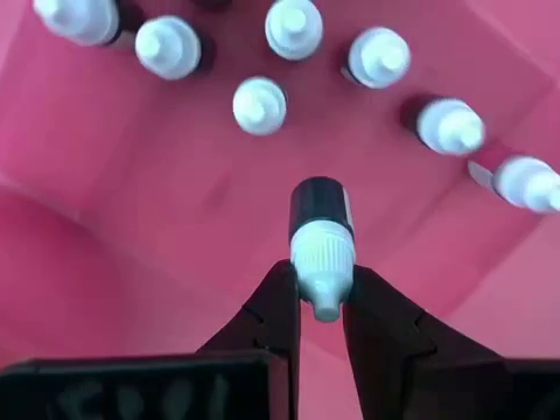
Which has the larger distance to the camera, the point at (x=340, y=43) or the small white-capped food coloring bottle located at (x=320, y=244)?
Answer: the point at (x=340, y=43)
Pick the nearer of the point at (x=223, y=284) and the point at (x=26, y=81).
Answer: the point at (x=26, y=81)
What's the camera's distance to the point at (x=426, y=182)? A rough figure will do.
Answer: about 0.17 m
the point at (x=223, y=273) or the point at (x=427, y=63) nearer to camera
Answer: the point at (x=427, y=63)
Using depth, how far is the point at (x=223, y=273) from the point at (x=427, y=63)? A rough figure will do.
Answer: about 0.13 m
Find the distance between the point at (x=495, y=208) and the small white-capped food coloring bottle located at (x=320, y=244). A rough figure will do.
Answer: about 0.12 m
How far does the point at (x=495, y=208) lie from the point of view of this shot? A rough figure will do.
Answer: about 0.17 m
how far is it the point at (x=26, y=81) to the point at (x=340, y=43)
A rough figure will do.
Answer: about 0.13 m
